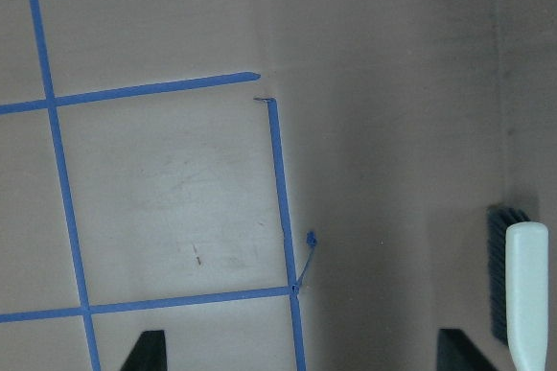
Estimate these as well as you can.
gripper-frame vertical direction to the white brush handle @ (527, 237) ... down
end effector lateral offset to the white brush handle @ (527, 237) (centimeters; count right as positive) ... +23.1
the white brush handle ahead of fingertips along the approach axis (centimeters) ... 26.4
